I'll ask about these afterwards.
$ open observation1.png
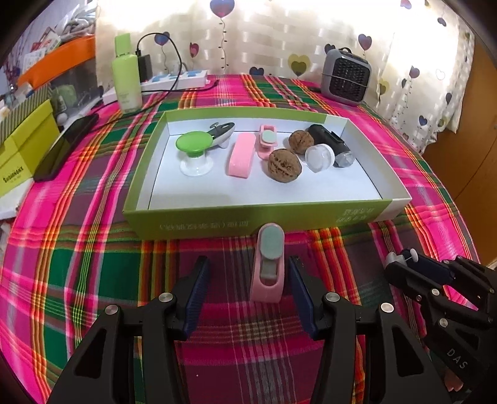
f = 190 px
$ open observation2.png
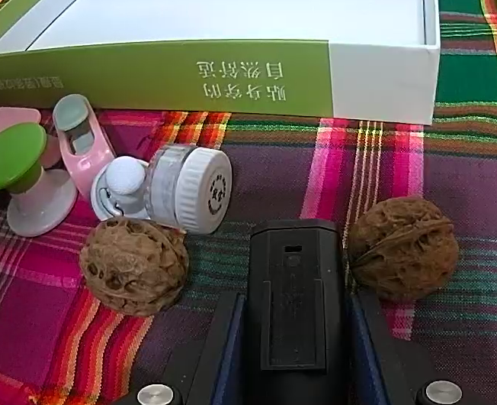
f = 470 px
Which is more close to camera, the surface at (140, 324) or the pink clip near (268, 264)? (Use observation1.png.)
the surface at (140, 324)
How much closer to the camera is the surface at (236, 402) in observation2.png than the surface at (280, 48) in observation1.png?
29.8 centimetres
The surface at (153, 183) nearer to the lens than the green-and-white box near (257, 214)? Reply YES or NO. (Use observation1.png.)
NO
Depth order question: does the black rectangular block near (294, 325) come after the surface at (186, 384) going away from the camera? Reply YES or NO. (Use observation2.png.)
YES
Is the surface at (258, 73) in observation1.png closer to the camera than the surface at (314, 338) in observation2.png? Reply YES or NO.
NO
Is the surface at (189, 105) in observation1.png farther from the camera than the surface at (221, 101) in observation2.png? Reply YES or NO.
YES
